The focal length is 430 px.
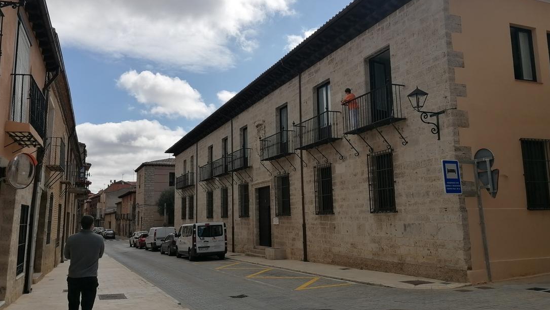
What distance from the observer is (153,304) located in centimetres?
832

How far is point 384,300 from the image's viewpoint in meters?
8.39

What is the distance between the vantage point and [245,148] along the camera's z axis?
72.9 ft

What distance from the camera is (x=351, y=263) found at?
44.8 feet

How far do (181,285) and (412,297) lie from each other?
6.03 meters

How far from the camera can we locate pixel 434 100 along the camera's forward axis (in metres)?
10.9

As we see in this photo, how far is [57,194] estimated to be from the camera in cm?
1527

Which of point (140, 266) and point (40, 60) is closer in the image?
point (40, 60)

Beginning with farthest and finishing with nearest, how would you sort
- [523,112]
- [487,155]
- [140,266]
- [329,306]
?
[140,266], [523,112], [487,155], [329,306]

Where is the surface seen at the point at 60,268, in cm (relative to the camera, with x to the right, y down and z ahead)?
(-845, 445, 1658)

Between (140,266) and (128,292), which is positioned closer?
(128,292)

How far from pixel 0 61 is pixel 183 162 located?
29.7m

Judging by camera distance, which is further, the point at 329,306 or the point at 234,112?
the point at 234,112

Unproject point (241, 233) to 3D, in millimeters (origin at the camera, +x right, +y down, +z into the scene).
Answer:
(-1789, 4156, 22652)

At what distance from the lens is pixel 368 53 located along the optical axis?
44.0 ft

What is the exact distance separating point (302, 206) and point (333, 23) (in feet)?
22.7

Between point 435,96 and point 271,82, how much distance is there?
32.8ft

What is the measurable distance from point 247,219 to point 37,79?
45.2 ft

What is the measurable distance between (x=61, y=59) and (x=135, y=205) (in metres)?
45.5

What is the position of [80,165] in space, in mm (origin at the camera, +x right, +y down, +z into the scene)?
(-13418, 733, 28967)

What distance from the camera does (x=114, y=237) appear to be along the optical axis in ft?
183

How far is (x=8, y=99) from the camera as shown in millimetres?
7291

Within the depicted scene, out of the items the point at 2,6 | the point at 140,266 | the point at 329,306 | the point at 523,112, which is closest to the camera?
the point at 2,6
